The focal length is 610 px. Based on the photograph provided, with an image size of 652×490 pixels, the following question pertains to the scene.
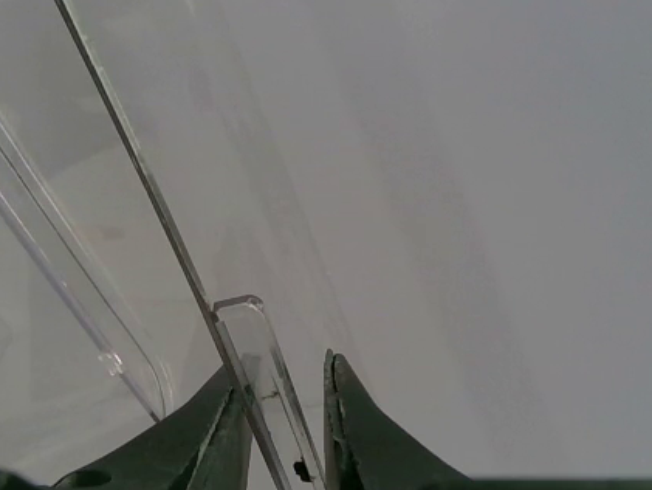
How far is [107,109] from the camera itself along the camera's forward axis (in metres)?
0.43

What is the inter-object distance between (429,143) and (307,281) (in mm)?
126

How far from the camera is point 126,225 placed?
0.43 m

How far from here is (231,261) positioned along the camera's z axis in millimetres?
435

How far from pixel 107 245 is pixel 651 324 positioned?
15.11 inches

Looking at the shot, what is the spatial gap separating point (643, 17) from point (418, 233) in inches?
7.55

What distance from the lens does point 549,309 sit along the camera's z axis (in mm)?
417

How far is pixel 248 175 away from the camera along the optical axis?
436 millimetres

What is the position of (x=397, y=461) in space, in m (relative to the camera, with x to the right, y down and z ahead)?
(0.010, 0.030, 0.081)

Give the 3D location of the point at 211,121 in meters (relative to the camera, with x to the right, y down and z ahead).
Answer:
(-0.081, -0.086, 0.433)

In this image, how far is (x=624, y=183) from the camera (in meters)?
0.40

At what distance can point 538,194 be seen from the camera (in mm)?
407

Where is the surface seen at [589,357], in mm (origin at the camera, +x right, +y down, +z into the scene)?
(183, 78, 419)

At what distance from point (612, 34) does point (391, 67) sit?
13.9cm

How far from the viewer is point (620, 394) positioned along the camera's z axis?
1.379ft

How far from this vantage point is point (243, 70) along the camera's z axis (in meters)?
0.42

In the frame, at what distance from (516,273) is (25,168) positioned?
34.7cm

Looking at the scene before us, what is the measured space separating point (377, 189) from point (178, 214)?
14.1 cm
